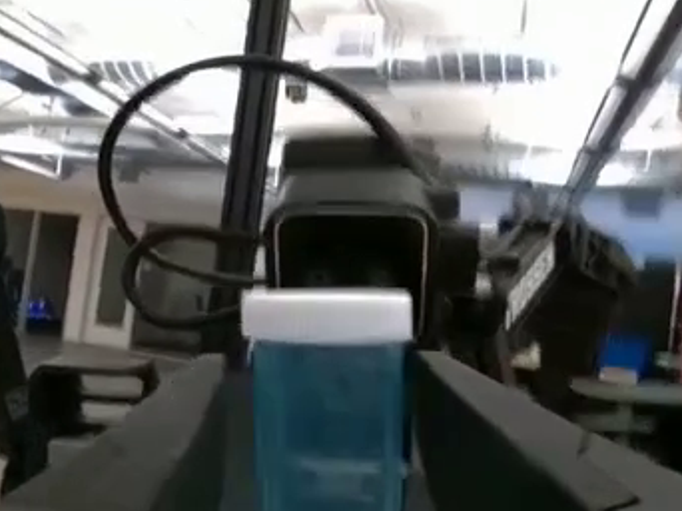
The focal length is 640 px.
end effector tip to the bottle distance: 2 cm
